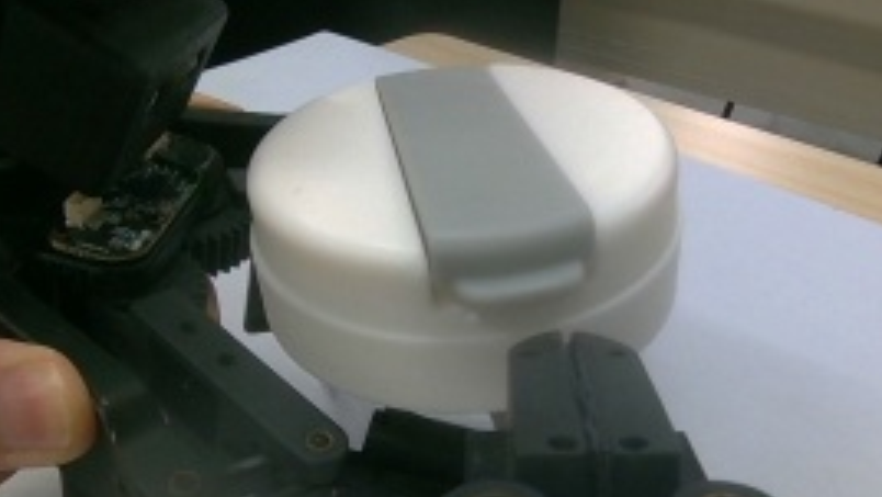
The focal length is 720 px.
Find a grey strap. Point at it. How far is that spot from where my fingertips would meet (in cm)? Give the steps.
Where the fingertips would meet: at (558, 403), depth ≈ 11.2 cm
Grey strap: at (478, 185), depth ≈ 9.6 cm
Forward = object depth - fingertip depth = 9.6 - 11.2 = -1.6 cm
Right of the fingertips ≈ -1.2 cm
Down from the fingertips ≈ -3.0 cm
Distance = √(forward² + right² + down²) = √((-1.6)² + (-1.2)² + (-3.0)²) = 3.6 cm
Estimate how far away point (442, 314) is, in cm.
10.3
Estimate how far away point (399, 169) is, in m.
0.107
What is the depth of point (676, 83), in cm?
150.7
